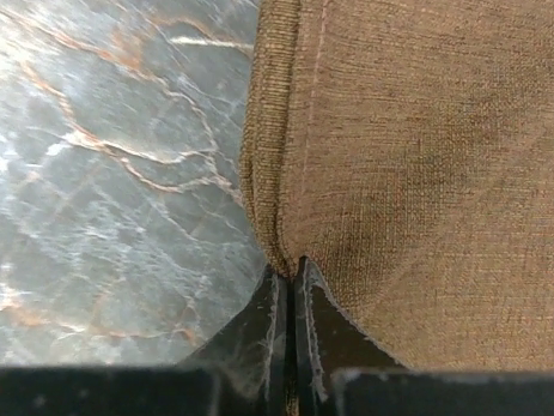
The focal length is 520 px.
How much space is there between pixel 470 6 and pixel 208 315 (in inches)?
5.15

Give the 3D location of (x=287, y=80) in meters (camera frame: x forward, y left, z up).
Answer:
(0.155, -0.003, 0.038)

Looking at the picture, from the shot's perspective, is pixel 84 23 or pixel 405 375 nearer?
pixel 405 375

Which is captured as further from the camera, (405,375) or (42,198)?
(42,198)

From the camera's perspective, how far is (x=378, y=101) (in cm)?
16.4

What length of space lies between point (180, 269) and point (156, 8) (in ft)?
0.249

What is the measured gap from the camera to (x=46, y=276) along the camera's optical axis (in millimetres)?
152

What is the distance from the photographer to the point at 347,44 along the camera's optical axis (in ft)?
0.522

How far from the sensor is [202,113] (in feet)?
0.508

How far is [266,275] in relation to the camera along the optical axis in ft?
0.434

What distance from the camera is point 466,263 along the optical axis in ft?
0.592

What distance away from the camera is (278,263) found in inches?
6.39

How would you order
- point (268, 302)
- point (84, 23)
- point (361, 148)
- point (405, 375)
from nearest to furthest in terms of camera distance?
point (405, 375), point (268, 302), point (84, 23), point (361, 148)

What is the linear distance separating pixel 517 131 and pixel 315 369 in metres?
0.136

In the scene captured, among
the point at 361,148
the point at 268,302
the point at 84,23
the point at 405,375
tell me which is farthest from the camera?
the point at 361,148

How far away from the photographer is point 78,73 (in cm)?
14.6

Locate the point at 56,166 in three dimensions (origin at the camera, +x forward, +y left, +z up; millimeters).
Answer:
(148, 62, 12)

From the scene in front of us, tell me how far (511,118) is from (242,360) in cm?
13.9

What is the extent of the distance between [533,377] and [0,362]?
15.7 cm

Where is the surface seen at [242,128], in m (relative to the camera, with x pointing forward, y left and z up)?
(0.158, 0.010, 0.024)

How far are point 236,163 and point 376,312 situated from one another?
0.228ft

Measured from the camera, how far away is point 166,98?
0.498 ft

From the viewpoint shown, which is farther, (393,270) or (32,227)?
(393,270)
